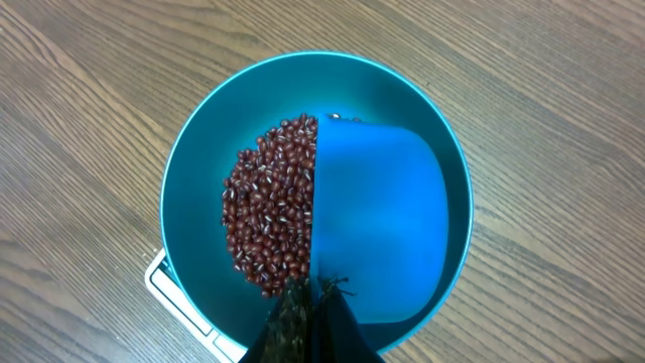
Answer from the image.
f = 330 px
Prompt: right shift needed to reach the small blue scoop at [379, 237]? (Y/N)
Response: Y.

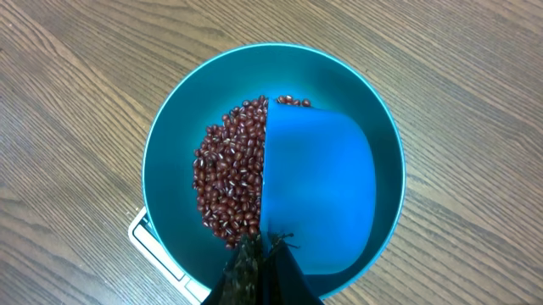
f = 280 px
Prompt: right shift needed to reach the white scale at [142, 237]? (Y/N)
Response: N.

